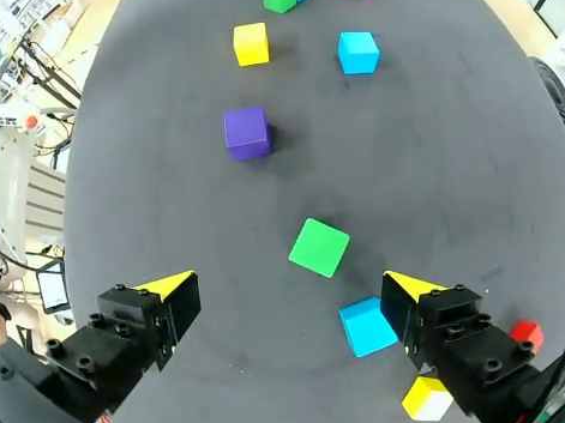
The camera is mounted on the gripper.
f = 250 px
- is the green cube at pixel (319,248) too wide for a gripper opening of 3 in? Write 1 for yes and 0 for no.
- 0
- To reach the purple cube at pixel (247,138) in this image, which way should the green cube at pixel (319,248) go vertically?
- Up.
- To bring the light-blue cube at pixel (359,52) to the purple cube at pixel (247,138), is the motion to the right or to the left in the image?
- Left.
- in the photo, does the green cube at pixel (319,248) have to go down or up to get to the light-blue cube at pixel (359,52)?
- Up.
